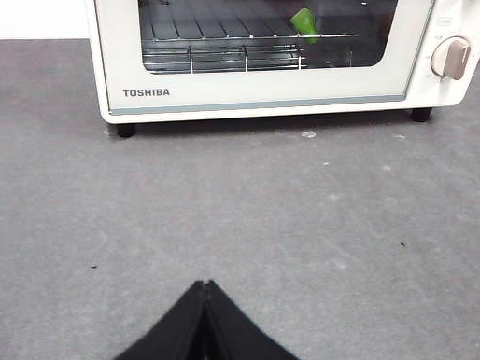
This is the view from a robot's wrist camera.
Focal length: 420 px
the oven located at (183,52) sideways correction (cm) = left by 1.9
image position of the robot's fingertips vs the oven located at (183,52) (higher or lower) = lower
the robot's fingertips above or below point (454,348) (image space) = above
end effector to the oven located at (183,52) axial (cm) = 28.6
